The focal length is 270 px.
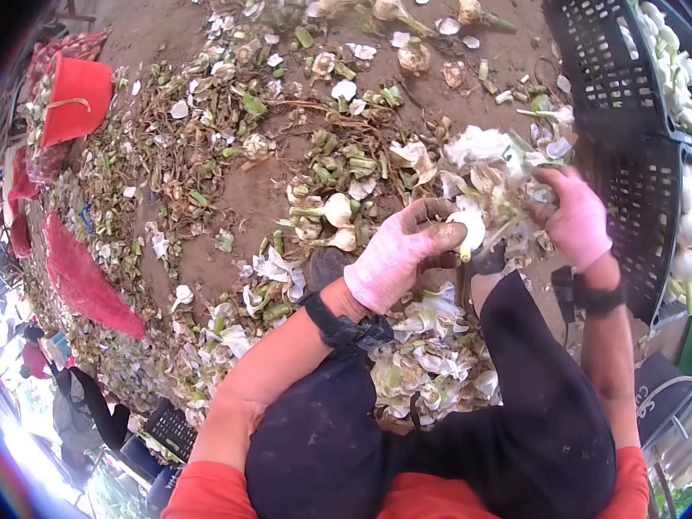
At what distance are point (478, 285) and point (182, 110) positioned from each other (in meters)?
0.631

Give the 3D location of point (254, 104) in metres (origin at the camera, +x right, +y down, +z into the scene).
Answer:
(-0.163, -0.267, 0.384)

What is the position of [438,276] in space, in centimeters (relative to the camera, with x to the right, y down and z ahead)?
(16.8, 3.1, 46.6)

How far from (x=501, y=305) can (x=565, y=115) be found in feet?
1.146

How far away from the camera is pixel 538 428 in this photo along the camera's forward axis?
153 mm

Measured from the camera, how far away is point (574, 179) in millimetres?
204

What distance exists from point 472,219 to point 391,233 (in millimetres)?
79

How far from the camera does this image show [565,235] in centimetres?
21.1

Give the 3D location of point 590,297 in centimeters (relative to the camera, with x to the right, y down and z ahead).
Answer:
(26.9, 4.4, 19.8)

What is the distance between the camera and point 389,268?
0.757ft

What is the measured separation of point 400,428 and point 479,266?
30.2 cm

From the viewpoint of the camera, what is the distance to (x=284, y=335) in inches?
10.04

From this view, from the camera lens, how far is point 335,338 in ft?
0.845

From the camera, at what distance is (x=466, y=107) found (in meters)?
0.346

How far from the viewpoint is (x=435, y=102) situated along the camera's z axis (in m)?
0.351

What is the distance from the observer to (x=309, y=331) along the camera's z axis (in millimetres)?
252

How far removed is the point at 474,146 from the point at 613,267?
215 mm

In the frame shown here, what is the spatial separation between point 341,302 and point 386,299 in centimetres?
4.3
